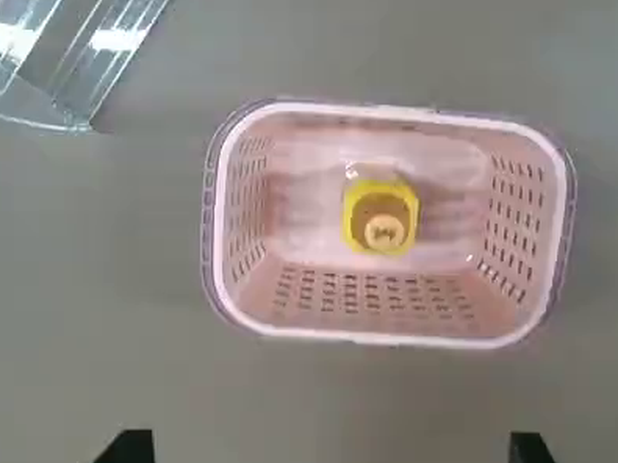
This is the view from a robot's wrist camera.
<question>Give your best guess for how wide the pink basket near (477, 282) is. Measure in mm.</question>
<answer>around 198 millimetres</answer>
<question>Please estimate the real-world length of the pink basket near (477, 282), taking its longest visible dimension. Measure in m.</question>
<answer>around 0.297 metres</answer>
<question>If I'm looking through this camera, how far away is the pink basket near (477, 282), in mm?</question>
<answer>around 634 millimetres</answer>
